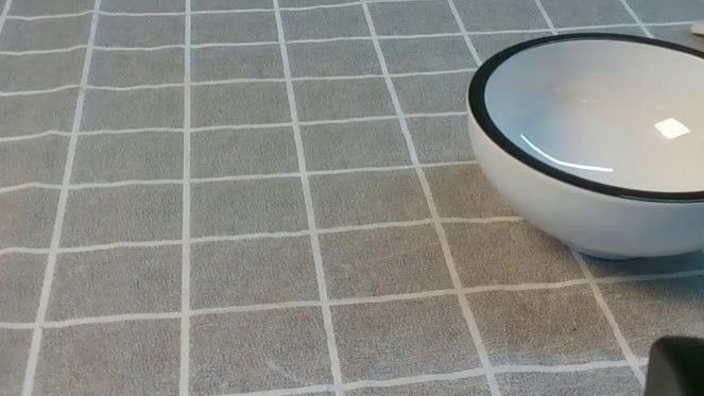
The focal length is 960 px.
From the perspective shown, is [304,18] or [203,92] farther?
[304,18]

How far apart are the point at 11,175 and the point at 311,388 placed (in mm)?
167

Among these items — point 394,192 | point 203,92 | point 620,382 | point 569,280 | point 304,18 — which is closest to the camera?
point 620,382

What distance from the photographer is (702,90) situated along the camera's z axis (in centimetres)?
36.6

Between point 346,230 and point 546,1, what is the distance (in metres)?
0.232

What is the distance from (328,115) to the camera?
431 millimetres

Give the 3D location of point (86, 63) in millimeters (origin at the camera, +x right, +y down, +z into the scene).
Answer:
(-129, -65, 463)

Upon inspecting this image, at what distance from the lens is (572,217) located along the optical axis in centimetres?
31.2

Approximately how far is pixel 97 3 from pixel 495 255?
0.914ft

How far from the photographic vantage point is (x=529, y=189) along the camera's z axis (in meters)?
0.315

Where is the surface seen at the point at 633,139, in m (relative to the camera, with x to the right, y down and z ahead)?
(0.109, -0.023, 0.372)

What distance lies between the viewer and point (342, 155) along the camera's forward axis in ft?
1.327

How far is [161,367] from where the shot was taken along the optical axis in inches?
12.08

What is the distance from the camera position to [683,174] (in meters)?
0.352

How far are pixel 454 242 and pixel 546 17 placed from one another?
0.203 meters

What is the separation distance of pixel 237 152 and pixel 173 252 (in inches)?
2.67

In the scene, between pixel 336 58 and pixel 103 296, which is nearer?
pixel 103 296

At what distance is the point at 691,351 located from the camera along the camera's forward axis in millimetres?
109

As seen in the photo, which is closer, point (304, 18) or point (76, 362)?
point (76, 362)

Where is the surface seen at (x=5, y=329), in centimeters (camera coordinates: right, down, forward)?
(-11.4, 4.3, 31.9)

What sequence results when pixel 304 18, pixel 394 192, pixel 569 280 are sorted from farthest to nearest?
pixel 304 18, pixel 394 192, pixel 569 280

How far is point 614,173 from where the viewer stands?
361 mm

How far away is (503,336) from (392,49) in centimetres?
20.4
